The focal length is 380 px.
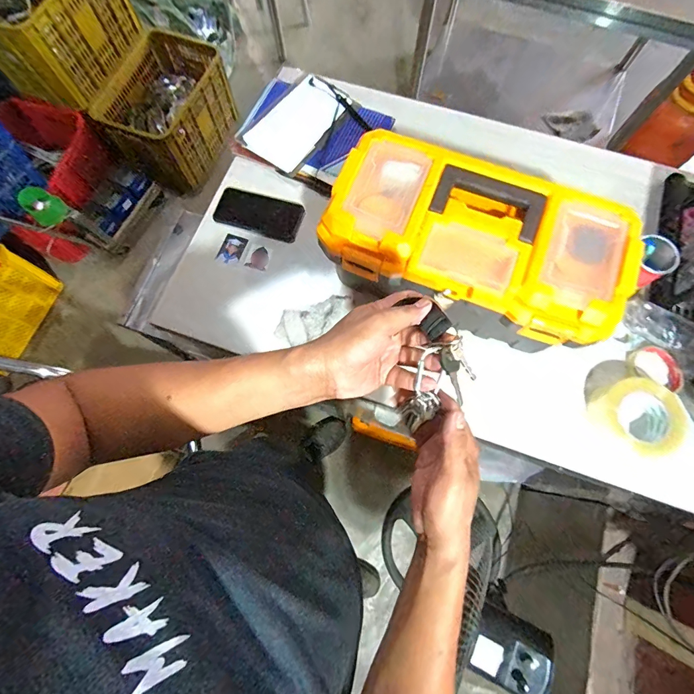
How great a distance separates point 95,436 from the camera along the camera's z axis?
13.43 inches

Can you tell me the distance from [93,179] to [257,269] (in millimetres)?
1311

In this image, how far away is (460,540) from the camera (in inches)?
13.30

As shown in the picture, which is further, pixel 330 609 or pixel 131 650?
pixel 330 609

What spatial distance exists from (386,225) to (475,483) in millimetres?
340

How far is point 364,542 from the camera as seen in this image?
1.384 meters

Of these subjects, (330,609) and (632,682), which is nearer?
(330,609)

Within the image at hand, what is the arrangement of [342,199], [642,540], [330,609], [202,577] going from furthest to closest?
[642,540] → [342,199] → [330,609] → [202,577]

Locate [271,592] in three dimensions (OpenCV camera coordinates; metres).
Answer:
(-0.056, 0.183, 0.282)

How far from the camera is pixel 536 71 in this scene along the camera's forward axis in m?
2.045

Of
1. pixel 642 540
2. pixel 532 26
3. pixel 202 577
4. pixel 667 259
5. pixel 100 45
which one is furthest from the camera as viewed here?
pixel 532 26

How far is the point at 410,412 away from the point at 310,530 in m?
0.165

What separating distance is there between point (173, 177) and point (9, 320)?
2.883ft

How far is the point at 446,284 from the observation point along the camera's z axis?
52.1 centimetres

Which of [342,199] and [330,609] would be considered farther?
[342,199]

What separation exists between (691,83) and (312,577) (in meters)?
1.846

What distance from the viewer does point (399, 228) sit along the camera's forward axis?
1.687ft

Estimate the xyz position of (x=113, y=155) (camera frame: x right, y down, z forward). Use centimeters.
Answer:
(-94.1, -77.3, 152.6)

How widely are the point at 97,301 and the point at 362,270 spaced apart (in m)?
1.644

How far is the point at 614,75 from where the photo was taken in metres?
1.813

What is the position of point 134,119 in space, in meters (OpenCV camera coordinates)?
(-0.883, -0.943, 1.570)

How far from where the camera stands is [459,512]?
1.103ft

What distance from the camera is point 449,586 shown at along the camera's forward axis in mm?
335
